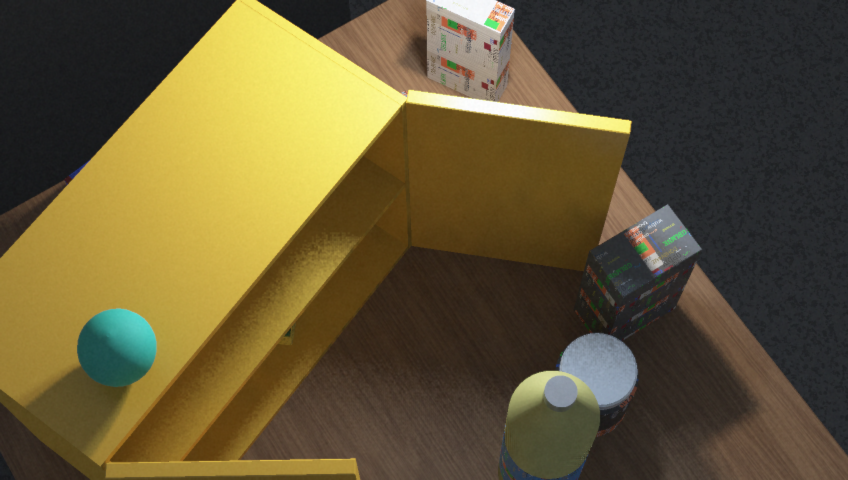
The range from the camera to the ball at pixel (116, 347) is 1.15 m.
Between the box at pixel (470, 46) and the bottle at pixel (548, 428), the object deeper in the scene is the box.
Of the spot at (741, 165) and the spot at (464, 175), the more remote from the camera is the spot at (741, 165).
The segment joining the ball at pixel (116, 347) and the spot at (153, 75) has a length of 1.19 m.
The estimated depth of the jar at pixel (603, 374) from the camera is 1.45 m.
